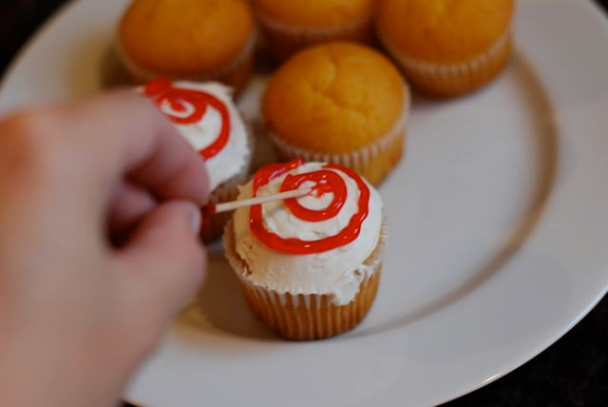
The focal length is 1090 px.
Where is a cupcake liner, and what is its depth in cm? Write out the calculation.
Pixel: (308, 304)
Edge pixels: (245, 297), (372, 302)
Apparent size = sqrt((372 - 245)^2 + (302 - 297)^2) = 127 px
True size ≈ 5.9 cm
Depth = focal length * true size / apparent size = 1090 * 5.9 / 127 = 50.6 cm
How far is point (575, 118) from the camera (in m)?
0.580
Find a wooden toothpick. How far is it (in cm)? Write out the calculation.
Pixel: (253, 202)
Edge pixels: (202, 210), (310, 190)
Apparent size = sqrt((310 - 202)^2 + (210 - 190)^2) = 110 px
True size ≈ 4.4 cm
Depth = focal length * true size / apparent size = 1090 * 4.4 / 110 = 43.6 cm
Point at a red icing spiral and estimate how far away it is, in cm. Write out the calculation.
Pixel: (307, 214)
Edge pixels: (250, 212), (369, 202)
Apparent size = sqrt((369 - 250)^2 + (212 - 202)^2) = 119 px
True size ≈ 5.3 cm
Depth = focal length * true size / apparent size = 1090 * 5.3 / 119 = 48.5 cm
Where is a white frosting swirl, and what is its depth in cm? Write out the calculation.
Pixel: (317, 265)
Edge pixels: (236, 241), (376, 244)
Apparent size = sqrt((376 - 236)^2 + (244 - 241)^2) = 140 px
True size ≈ 6.2 cm
Depth = focal length * true size / apparent size = 1090 * 6.2 / 140 = 48.3 cm
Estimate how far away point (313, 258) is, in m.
0.475
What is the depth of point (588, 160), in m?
0.555
